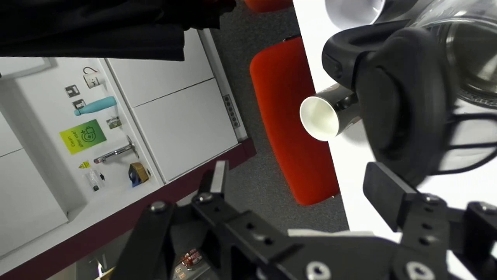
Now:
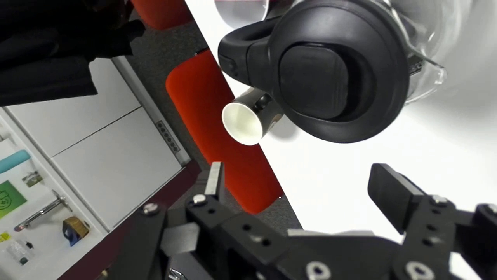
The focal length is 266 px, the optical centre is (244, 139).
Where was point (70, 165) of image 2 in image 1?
[145, 118]
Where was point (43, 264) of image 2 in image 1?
[109, 196]
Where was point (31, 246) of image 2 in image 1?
[103, 178]
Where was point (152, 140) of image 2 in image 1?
[216, 111]
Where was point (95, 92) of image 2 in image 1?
[182, 59]
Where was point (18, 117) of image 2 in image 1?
[114, 68]
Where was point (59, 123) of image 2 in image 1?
[144, 79]
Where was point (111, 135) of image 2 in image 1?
[183, 99]
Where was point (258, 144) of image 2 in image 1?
[327, 142]
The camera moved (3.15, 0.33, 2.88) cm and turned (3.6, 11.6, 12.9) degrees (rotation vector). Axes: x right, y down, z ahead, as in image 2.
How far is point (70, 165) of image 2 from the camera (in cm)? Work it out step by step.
In image 1: (145, 118)
Lens distortion: small
Without the rotation = (145, 118) rotated by (-3.6, -11.6, -12.9) degrees = (78, 165)
Shift in x = 78 - 70 = 8 px, too small to triangulate
Depth by eye: about 167.2 cm
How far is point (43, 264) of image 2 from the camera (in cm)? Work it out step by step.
In image 1: (109, 196)
Lens distortion: small
Without the rotation = (109, 196) rotated by (-3.6, -11.6, -12.9) degrees = (51, 263)
Shift in x = 51 - 43 = 8 px, too small to triangulate
Depth by eye: about 186.4 cm
